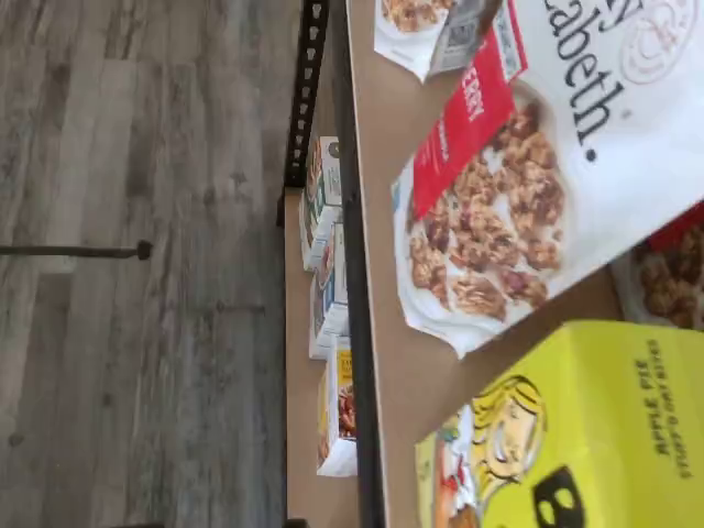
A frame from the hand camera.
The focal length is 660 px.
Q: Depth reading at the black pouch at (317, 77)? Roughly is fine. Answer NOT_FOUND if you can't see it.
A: NOT_FOUND
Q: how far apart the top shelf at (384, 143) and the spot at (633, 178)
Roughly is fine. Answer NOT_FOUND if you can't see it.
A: 218 mm.
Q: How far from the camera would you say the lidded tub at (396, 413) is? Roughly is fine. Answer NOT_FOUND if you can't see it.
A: NOT_FOUND
